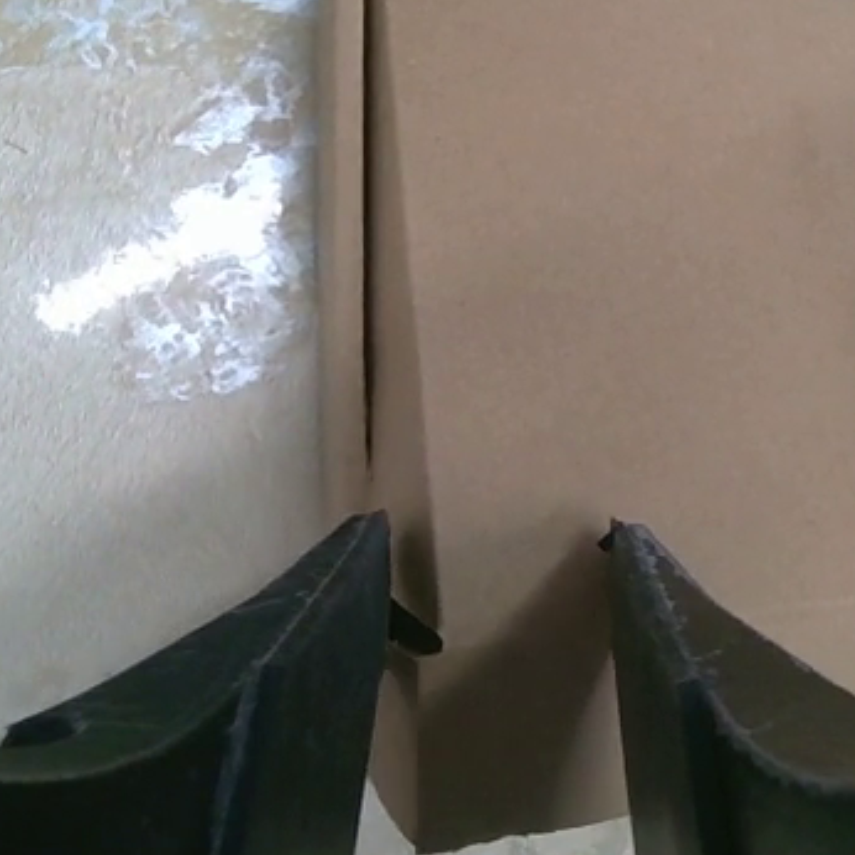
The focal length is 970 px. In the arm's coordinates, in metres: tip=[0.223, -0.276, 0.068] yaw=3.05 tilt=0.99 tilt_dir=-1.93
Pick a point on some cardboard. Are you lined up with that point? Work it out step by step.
Cardboard: at (693, 206)
Spot straight below the gripper: (498, 540)
Gap right in the image ≈ 0.042 m
Gap up in the image ≈ 0.060 m
Image right, in the arm's axes = (cos(yaw), sin(yaw)) = (cos(3.05), sin(3.05)) = (-0.996, 0.091)
Image up, in the arm's axes = (-sin(yaw), cos(yaw)) = (-0.091, -0.996)
Move = gap right × image right + gap up × image up = 0.042 × (-0.996, 0.091) + 0.060 × (-0.091, -0.996) = (-0.047, -0.056) m
Goal = tip + move = (0.223, -0.276) + (-0.047, -0.056) = (0.176, -0.332) m
Length of the move = √((-0.047)² + (-0.056)²) = 0.073 m
Lined up (within 0.02 m)? 0.073 ≥ 0.02, so no
